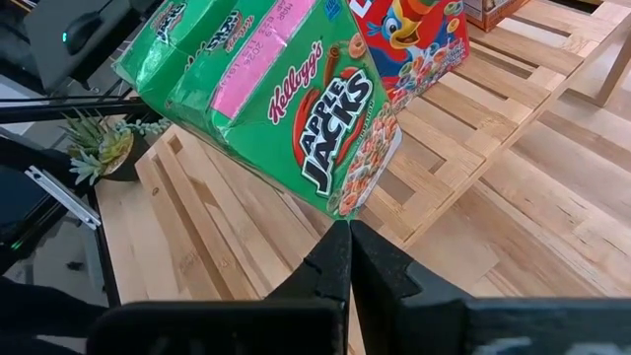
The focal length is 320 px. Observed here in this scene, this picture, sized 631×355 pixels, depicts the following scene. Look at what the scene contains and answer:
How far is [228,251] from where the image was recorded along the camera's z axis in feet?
0.78

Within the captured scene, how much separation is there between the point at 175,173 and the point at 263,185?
0.11 metres

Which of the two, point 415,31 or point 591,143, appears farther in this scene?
point 591,143

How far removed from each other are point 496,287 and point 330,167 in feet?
0.80

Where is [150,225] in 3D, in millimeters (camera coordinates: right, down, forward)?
(-287, 78, 542)

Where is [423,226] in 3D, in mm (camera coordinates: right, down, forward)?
(61, 28, 190)

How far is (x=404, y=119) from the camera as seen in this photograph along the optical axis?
0.22 m

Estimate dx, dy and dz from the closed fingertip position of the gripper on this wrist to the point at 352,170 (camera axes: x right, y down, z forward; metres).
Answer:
(0.007, -0.023, 0.067)

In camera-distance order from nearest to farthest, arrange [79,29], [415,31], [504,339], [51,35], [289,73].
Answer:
[504,339], [289,73], [415,31], [79,29], [51,35]

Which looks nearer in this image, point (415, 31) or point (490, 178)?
point (415, 31)

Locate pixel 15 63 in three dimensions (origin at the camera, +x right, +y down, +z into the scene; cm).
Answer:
(-271.0, -102.7, 283.8)

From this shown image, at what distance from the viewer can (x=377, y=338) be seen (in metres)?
0.07

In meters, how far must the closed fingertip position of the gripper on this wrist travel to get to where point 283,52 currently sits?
0.07

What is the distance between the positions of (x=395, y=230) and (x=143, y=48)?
16.3cm

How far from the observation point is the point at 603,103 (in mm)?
322

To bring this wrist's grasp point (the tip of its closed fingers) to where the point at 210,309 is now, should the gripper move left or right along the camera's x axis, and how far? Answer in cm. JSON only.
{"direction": "left", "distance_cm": 2.3}

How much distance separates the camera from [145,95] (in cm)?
14.2

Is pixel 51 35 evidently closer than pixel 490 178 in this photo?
No

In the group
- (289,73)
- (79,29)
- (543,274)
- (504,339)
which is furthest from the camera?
(79,29)

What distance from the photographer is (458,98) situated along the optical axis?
0.21 metres

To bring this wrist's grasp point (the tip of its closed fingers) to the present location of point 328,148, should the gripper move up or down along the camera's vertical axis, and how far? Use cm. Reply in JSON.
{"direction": "up", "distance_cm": 3.3}

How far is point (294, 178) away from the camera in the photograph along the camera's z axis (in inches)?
5.54

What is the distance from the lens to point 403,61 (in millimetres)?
189

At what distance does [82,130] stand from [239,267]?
50.7 centimetres

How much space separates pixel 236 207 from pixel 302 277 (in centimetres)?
19.6

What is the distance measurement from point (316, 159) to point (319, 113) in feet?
0.07

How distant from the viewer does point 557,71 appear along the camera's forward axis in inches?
7.43
